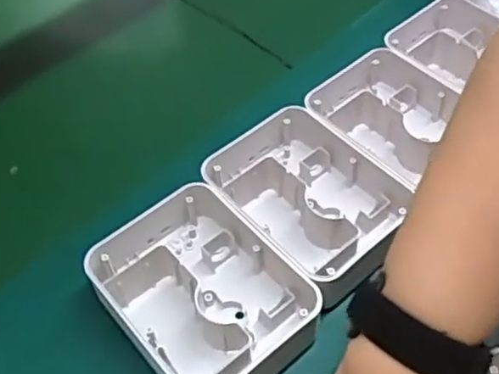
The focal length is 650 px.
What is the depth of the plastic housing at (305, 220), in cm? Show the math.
Opposite edges: (252, 127), (380, 264)
Real span ≈ 13.1 cm
Span in the image = √((380 − 252)² + (264 − 127)²) = 187 px
Depth = focal length × real span ÷ span in the image = 650 × 13.1 ÷ 187 = 45.5 cm
